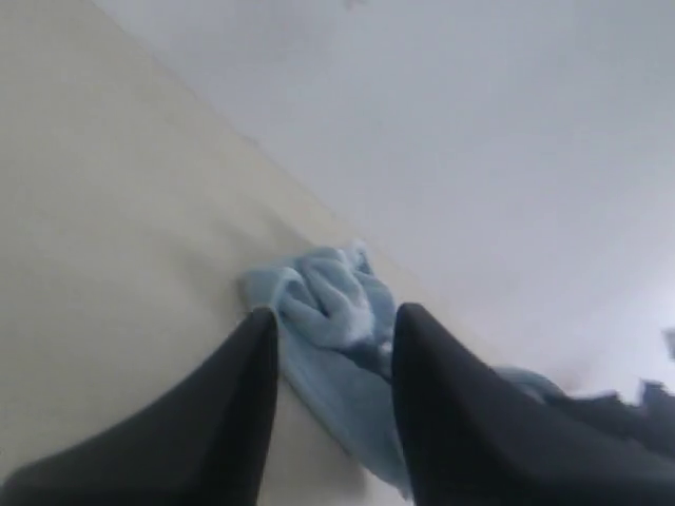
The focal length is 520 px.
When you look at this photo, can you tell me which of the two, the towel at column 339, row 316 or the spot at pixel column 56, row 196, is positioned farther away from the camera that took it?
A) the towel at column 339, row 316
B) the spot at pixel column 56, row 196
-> A
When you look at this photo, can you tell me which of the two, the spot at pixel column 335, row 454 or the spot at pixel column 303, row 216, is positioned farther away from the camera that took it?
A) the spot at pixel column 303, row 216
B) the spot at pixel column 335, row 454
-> A
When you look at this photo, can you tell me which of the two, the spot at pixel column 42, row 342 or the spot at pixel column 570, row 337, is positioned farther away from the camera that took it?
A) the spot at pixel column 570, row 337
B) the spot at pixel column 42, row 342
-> A
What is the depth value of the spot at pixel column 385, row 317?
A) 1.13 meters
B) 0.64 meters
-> B
